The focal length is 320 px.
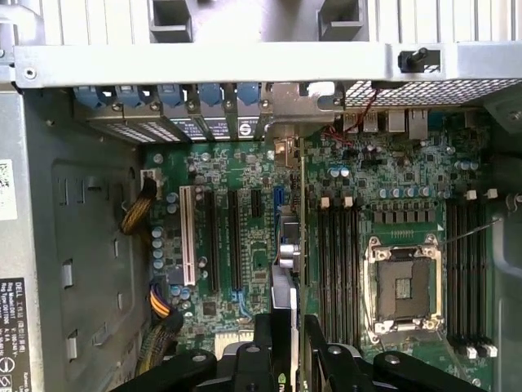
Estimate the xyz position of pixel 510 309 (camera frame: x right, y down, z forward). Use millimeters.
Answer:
(231, 102, 293)

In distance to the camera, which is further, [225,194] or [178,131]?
[225,194]

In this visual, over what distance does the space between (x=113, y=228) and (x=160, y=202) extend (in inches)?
2.54

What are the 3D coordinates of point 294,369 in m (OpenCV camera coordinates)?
(0.013, 0.064, 0.120)

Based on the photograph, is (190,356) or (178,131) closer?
(190,356)

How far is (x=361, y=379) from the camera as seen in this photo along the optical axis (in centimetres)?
8.2

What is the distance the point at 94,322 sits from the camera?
0.191 m

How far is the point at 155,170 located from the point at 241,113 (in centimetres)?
11.2

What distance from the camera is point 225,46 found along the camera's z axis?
13.3cm

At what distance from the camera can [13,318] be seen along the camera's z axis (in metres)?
0.139

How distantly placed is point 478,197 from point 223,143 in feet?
0.783

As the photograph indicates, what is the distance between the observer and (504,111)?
0.238 metres

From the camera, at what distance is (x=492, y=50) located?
14.2 centimetres

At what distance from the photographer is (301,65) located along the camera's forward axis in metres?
0.137

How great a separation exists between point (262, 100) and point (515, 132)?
0.691ft

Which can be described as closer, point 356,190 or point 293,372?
point 293,372

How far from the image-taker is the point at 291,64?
5.36 inches
